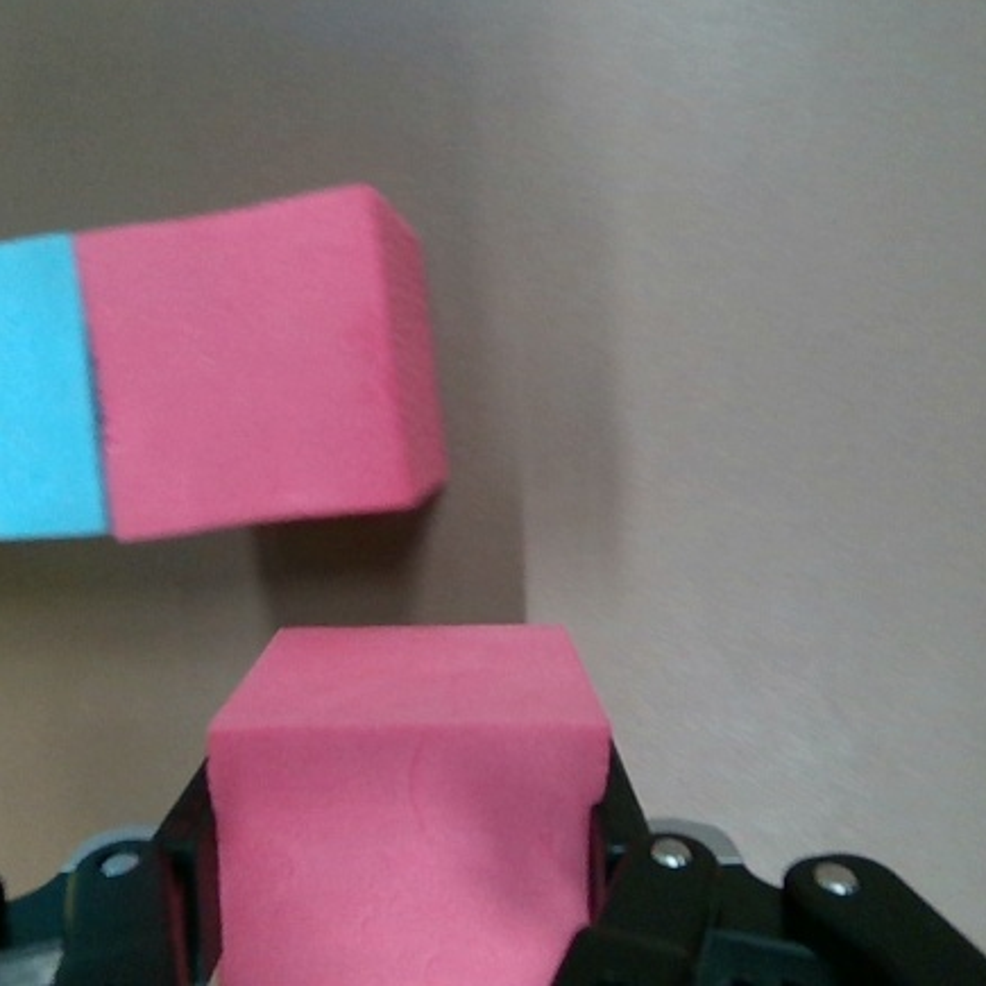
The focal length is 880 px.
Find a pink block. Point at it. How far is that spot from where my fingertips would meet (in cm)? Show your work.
Where the fingertips would meet: at (416, 765), depth ≈ 16.4 cm
Pink block: at (259, 334), depth ≈ 16.4 cm
Forward = object depth - fingertip depth = 16.4 - 16.4 = 0.0 cm
Right of the fingertips ≈ -2.9 cm
Down from the fingertips ≈ -8.1 cm
Total distance = sqrt(forward^2 + right^2 + down^2) = sqrt(0.0^2 + (-2.9)^2 + (-8.1)^2) = 8.6 cm
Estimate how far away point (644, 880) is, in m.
0.108
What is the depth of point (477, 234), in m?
0.220
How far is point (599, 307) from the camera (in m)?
0.218
